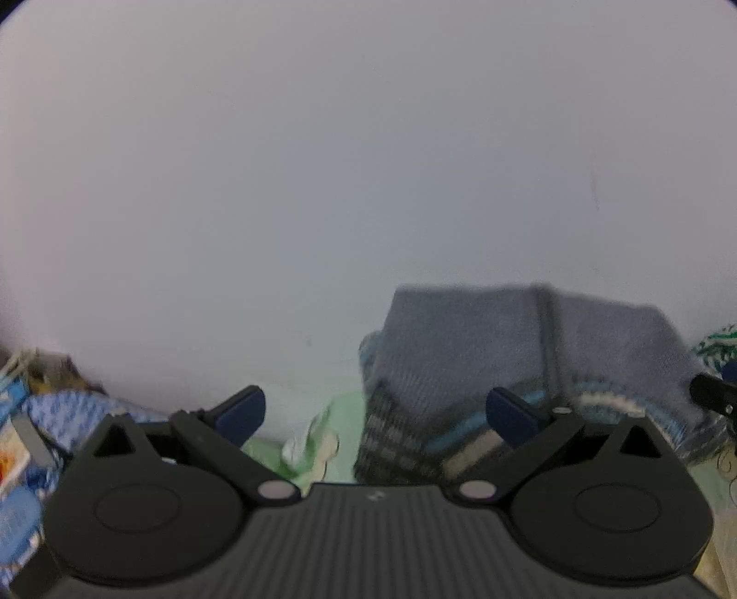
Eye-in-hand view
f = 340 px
Estimate the distance between the camera and the spot at pixel (308, 161). A rough figure will do. Spell it out.
Twenty-six centimetres
Distance from camera: which is greater, the spot at pixel (650, 216) or the spot at pixel (625, 433)?
The spot at pixel (650, 216)
What's nearer the camera in this picture, the spot at pixel (462, 149) or the spot at pixel (266, 272)?
The spot at pixel (462, 149)
From this vantage point, how far off is the spot at pixel (633, 255)? A rough figure will do. Spell it out.
Twenty-seven centimetres
